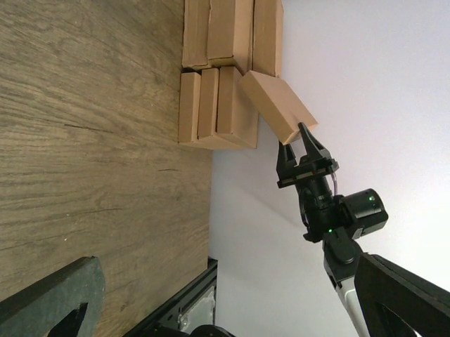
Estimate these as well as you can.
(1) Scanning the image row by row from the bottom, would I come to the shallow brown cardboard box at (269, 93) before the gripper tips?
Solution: No.
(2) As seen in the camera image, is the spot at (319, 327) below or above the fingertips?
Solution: In the camera image, the spot at (319, 327) is below the fingertips.
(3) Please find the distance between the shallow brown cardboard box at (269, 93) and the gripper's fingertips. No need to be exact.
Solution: 18 in from the fingertips.
